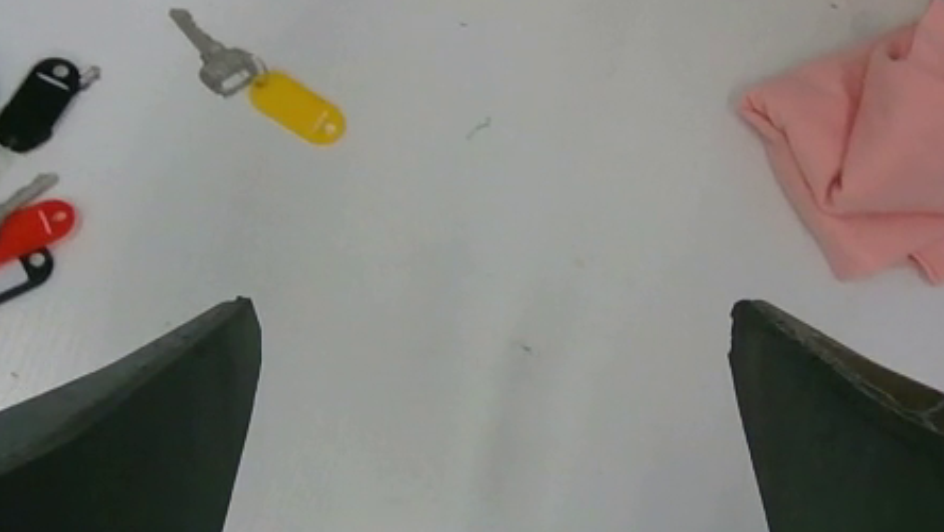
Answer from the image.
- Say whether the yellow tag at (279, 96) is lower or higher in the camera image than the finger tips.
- The yellow tag at (279, 96) is higher in the camera image.
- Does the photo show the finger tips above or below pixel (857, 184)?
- The finger tips appear below pixel (857, 184) in the photo.
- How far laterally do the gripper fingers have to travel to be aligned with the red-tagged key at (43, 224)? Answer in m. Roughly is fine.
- 0.19 metres to the left, roughly.
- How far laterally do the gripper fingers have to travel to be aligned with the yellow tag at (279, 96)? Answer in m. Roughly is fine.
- 0.10 metres to the left, roughly.
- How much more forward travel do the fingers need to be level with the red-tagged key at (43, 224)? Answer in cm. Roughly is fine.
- About 14 centimetres, forward only.
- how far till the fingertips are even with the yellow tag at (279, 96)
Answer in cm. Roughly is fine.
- 21 centimetres more.
